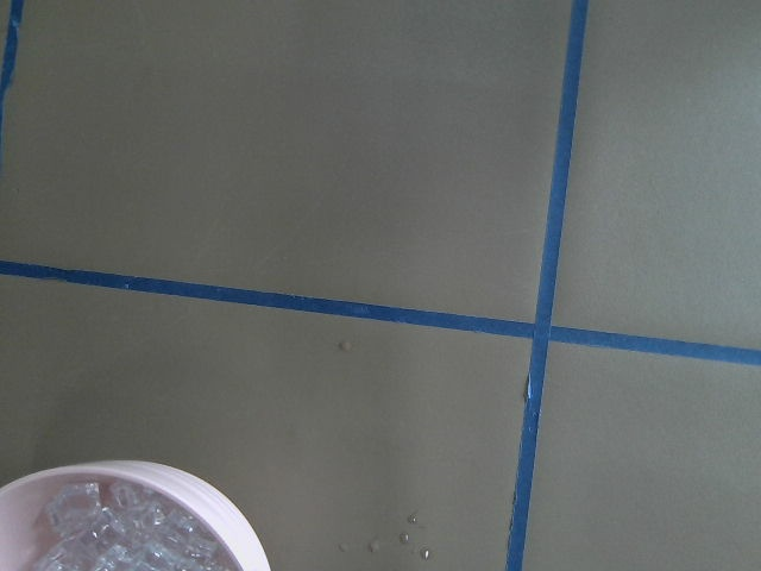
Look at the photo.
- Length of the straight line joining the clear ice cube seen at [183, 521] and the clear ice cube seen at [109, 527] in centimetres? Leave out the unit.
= 4.7
